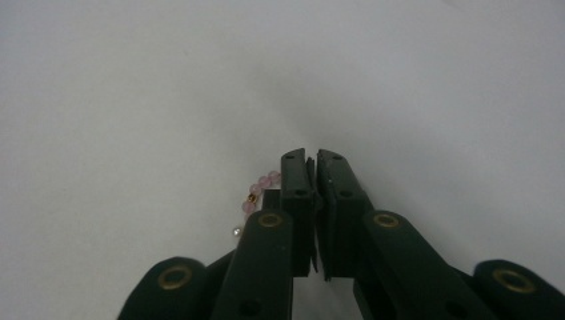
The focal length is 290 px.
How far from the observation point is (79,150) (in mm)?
121

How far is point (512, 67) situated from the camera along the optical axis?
0.446 feet

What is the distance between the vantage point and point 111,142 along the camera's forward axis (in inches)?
4.80

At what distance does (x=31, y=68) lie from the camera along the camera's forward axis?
0.451 feet

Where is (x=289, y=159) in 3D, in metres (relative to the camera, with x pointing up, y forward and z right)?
(0.000, 0.092, 0.002)

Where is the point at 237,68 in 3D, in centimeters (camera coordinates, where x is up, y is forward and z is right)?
(4.3, 13.6, -2.1)

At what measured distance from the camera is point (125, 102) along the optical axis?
130 millimetres

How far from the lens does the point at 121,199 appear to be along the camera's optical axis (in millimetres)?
112

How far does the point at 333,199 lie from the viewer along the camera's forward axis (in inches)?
2.86

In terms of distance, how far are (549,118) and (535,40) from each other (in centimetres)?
4.5

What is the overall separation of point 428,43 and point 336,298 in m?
0.125

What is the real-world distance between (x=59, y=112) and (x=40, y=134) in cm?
1.2

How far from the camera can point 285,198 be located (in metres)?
0.074

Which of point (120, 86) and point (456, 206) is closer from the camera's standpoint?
point (456, 206)

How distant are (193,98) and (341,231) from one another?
0.092 m

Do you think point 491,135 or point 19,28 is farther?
point 19,28

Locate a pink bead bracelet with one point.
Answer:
[256,194]

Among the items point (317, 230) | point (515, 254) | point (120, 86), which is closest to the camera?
point (317, 230)
